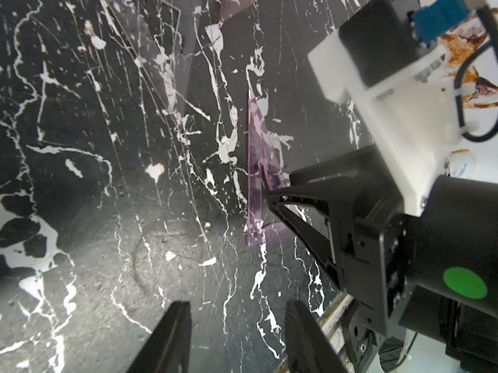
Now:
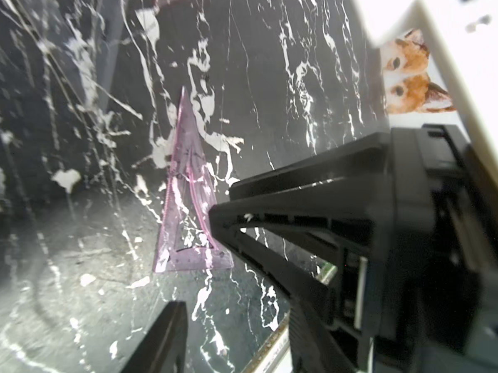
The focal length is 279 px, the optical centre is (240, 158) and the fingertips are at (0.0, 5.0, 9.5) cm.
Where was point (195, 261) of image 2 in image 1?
[252, 246]
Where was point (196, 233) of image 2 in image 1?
[254, 221]
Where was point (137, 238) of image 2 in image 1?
[207, 223]
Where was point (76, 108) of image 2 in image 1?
[161, 112]
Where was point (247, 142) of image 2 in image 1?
[297, 140]
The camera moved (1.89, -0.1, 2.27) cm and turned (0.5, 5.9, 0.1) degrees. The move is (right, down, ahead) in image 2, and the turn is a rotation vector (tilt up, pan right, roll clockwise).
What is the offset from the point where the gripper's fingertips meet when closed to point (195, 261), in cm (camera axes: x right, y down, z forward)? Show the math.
Same point in image 1: (252, 246)
Lens distortion: small
Without the rotation = (252, 246) rotated by (-0.5, -5.9, -0.1) degrees = (223, 249)
Shift in x = 223 − 195 = 28 px
Pixels from centre = 223 − 240 = -17 px
Depth = (focal length × move right − pixels from centre × move ahead) / shift = (279 × 1.89 − (-17) × 2.27) / 28 = (527.31 − (-38.59)) / 28 = 565.9 / 28 = 20.2 cm
Right of the camera ≈ -3.2 cm
Down from the camera ≈ 6.9 cm
Offset = (right, down, depth) − fingertips = (-3.2, 6.9, 20.2) − (0.0, 5.0, 9.5) = (-3.2, 1.9, 10.7) cm
Between the fingers? no
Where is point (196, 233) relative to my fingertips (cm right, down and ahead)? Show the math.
Same point in image 1: (254, 221)
Lens distortion: small
Without the rotation = (254, 221) rotated by (-0.5, -5.9, -0.1) degrees = (225, 224)
Shift in x = 225 − 196 = 29 px
Pixels from centre = 225 − 240 = -15 px
Depth = (focal length × move right − pixels from centre × move ahead) / shift = (279 × 1.89 − (-15) × 2.27) / 29 = (527.31 − (-34.05)) / 29 = 561.36 / 29 = 19.4 cm
Right of the camera ≈ -3.0 cm
Down from the camera ≈ 4.8 cm
Offset = (right, down, depth) − fingertips = (-3.0, 4.8, 19.4) − (0.0, 5.0, 9.5) = (-3.0, -0.2, 9.9) cm
Between the fingers? no
